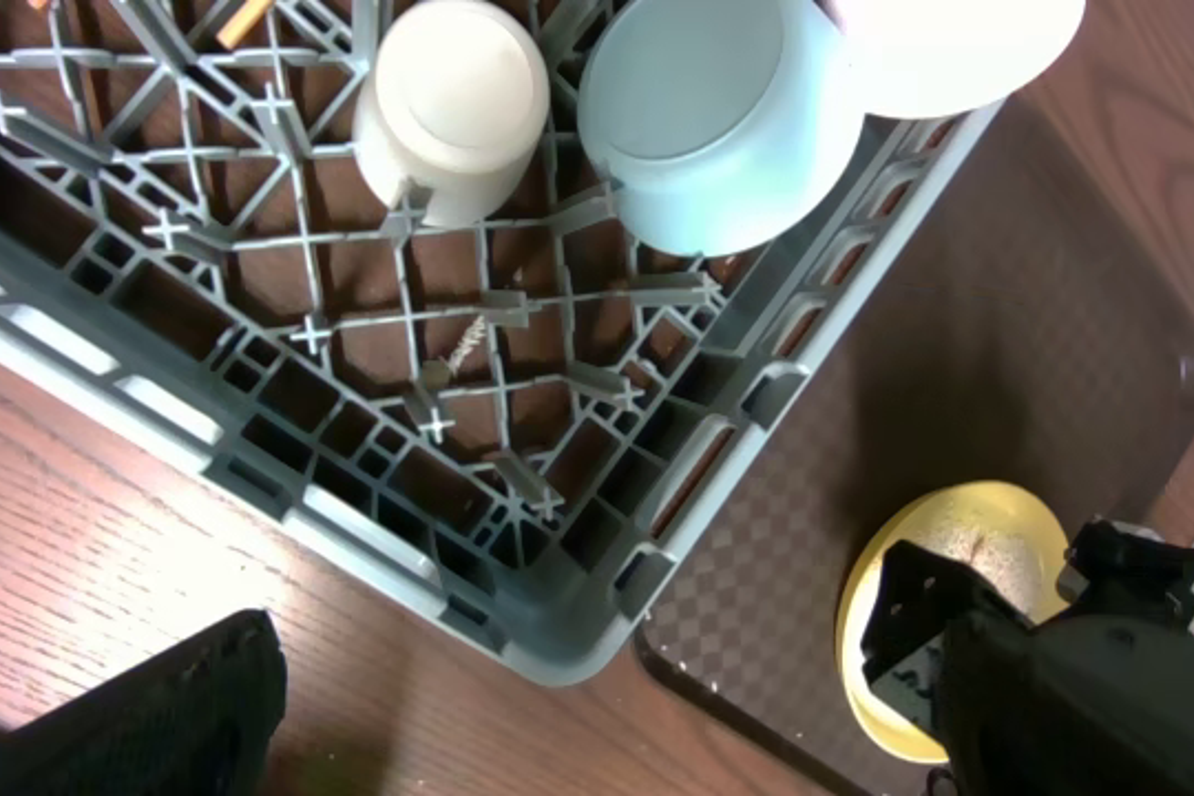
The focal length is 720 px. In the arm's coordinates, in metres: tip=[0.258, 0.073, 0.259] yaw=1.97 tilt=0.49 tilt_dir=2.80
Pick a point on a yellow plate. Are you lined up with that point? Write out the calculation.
Yellow plate: at (993, 507)
Going straight down, the gripper lands at: (417, 419)
Error right in the image: about 0.355 m
Error up in the image: about -0.067 m
Image right, in the arm's axes = (cos(yaw), sin(yaw)) = (cos(1.97), sin(1.97)) = (-0.389, 0.921)
Image up, in the arm's axes = (-sin(yaw), cos(yaw)) = (-0.921, -0.389)
Move = error right * image right + error up * image up = 0.355 * (-0.389, 0.921) + (-0.067) * (-0.921, -0.389) = (-0.076, 0.353) m
New position = tip + move = (0.258, 0.073) + (-0.076, 0.353) = (0.182, 0.426) m
Distance to move = sqrt((-0.076)^2 + 0.353^2) = 0.361 m
Lined up (within 0.02 m)? 0.361 >= 0.02, so no
